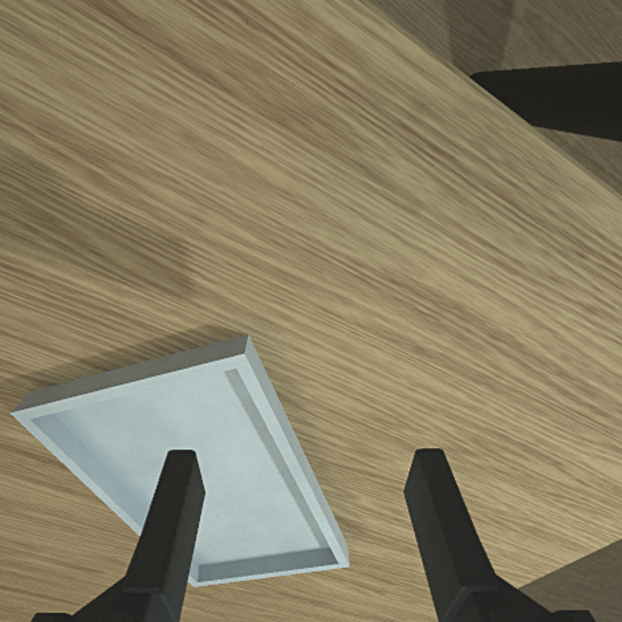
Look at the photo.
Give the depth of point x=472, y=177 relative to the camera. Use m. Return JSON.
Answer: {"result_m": 0.153}
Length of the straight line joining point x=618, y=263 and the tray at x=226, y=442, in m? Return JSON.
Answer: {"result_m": 0.225}
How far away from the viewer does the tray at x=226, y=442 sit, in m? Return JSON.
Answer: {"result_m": 0.227}
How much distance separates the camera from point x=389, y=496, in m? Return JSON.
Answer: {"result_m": 0.265}
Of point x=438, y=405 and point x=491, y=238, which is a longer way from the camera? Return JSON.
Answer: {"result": "point x=438, y=405"}
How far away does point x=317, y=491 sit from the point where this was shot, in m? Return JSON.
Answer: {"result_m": 0.246}
